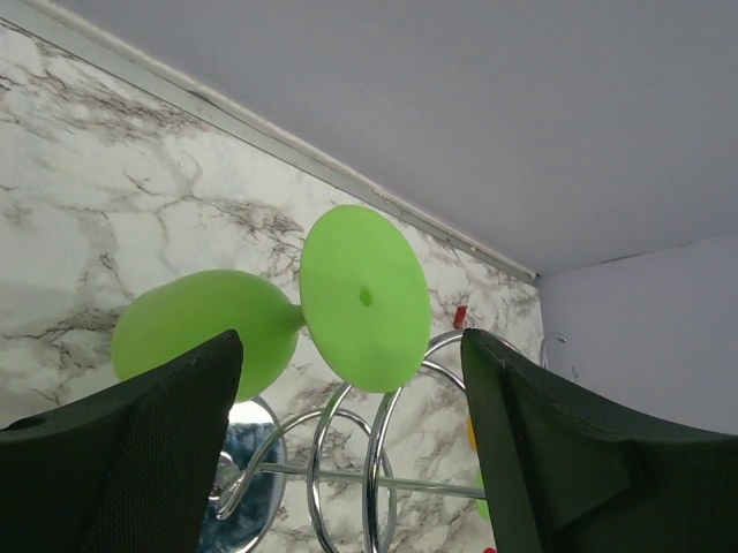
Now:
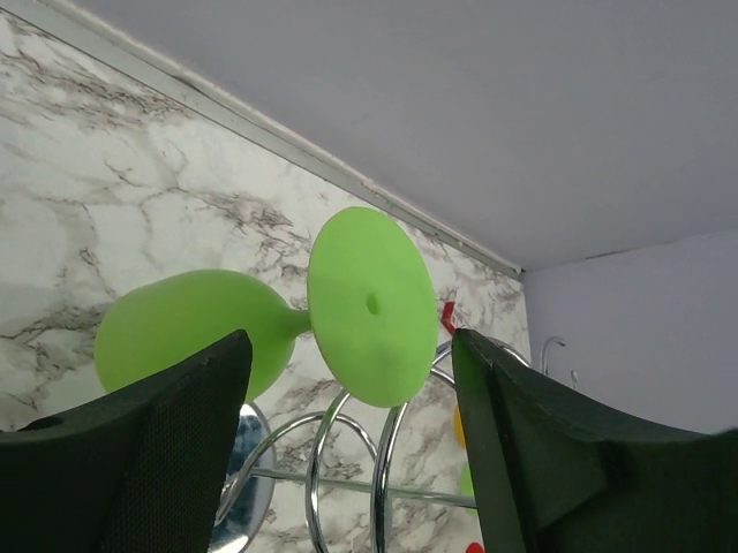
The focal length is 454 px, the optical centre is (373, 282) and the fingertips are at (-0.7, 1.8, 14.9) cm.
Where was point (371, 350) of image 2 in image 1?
[365, 342]
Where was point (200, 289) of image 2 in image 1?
[208, 287]
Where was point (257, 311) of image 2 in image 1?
[261, 309]
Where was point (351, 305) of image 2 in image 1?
[343, 298]
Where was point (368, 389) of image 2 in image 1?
[362, 378]
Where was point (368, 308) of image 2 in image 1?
[361, 300]
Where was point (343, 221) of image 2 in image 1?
[333, 218]
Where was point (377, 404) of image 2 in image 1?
[370, 390]
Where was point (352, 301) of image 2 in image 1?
[344, 294]
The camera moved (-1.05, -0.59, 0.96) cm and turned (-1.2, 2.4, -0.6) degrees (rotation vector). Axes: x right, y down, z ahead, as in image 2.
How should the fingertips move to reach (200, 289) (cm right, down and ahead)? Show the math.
Same point in image 1: (208, 287)
Lens distortion: small
Without the rotation = (208, 287) rotated by (1.2, -2.4, 0.6) degrees = (186, 276)
Shift in x = 186 − 200 = -14 px
Pixels from centre = 186 − 373 = -187 px
Depth = (focal length × move right − pixels from centre × move ahead) ÷ shift = (454 × (-1.05) − (-187) × 0.96) ÷ (-14) = (-476.7 − (-179.52)) ÷ (-14) = -297.18 ÷ (-14) = 21.2 cm
Right of the camera = (x − centre x) × depth ÷ focal length = (200 − 373) × 21.2 ÷ 454 = -8.1 cm
Down from the camera = (y − centre y) × depth ÷ focal length = (289 − 282) × 21.2 ÷ 454 = 0.3 cm
Offset = (right, down, depth) − fingertips = (-8.1, 0.3, 21.2) − (-0.7, 1.8, 14.9) = (-7.4, -1.5, 6.3) cm
Between the fingers? no
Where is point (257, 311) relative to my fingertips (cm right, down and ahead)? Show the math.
Same point in image 1: (261, 309)
Lens distortion: small
Without the rotation = (261, 309) rotated by (1.2, -2.4, 0.6) degrees = (240, 298)
Shift in x = 240 − 257 = -17 px
Pixels from centre = 240 − 373 = -133 px
Depth = (focal length × move right − pixels from centre × move ahead) ÷ shift = (454 × (-1.05) − (-133) × 0.96) ÷ (-17) = (-476.7 − (-127.68)) ÷ (-17) = -349.02 ÷ (-17) = 20.5 cm
Right of the camera = (x − centre x) × depth ÷ focal length = (257 − 373) × 20.5 ÷ 454 = -5.2 cm
Down from the camera = (y − centre y) × depth ÷ focal length = (311 − 282) × 20.5 ÷ 454 = 1.3 cm
Offset = (right, down, depth) − fingertips = (-5.2, 1.3, 20.5) − (-0.7, 1.8, 14.9) = (-4.5, -0.5, 5.6) cm
Between the fingers? no
